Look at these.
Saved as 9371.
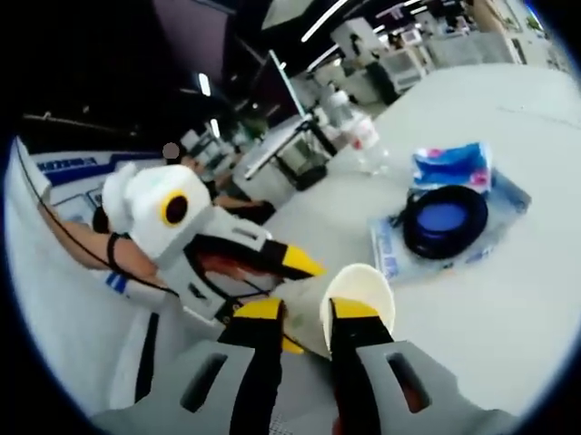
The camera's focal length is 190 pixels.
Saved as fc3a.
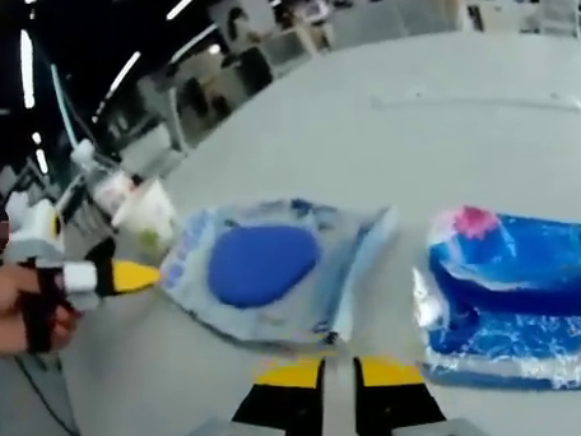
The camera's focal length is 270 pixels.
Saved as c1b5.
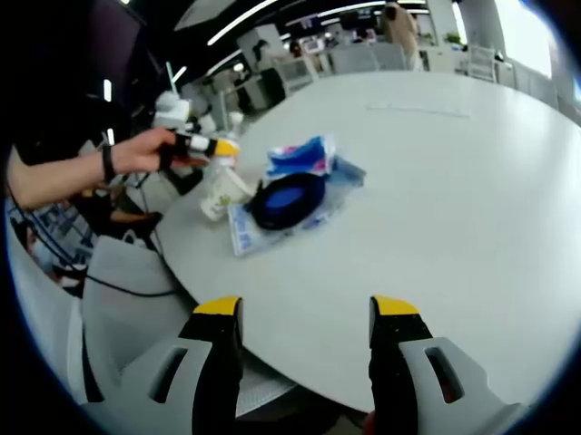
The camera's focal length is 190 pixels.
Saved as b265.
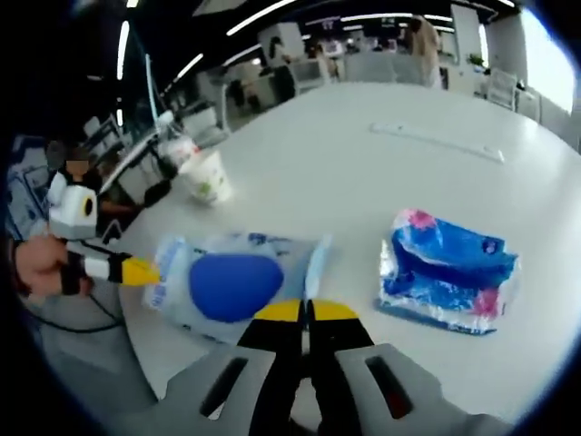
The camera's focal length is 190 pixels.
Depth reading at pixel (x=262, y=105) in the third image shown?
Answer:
345.9 cm.
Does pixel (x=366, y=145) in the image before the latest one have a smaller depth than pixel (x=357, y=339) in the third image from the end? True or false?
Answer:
False.
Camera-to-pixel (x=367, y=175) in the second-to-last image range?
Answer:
27.7 cm.
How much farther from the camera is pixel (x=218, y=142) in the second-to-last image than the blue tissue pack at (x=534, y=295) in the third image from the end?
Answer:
23.4 cm.
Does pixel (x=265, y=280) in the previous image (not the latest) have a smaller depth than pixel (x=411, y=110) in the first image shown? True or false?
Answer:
True.
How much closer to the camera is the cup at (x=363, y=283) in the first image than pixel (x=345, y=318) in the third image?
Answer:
5.8 cm.
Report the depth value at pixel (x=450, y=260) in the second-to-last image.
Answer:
15.2 cm.
